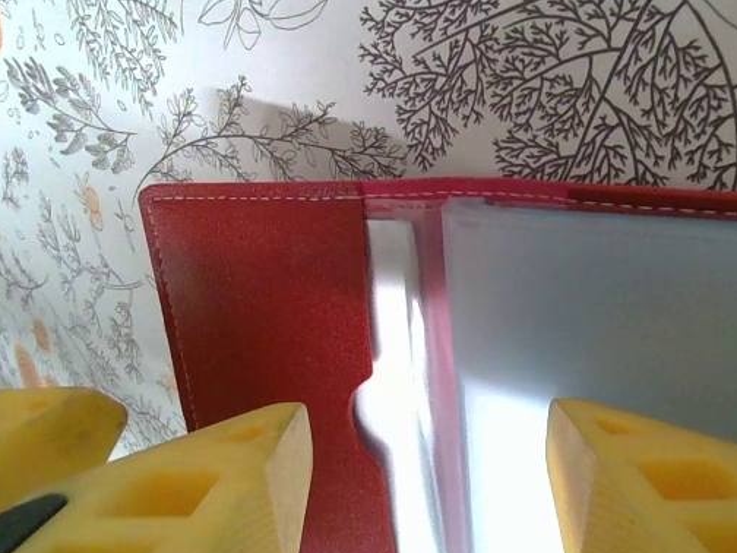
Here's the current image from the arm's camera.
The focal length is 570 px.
Q1. Is the card holder located at (259, 299) inside 2 cm of the manipulator's finger tips? (yes/no)
A1. No.

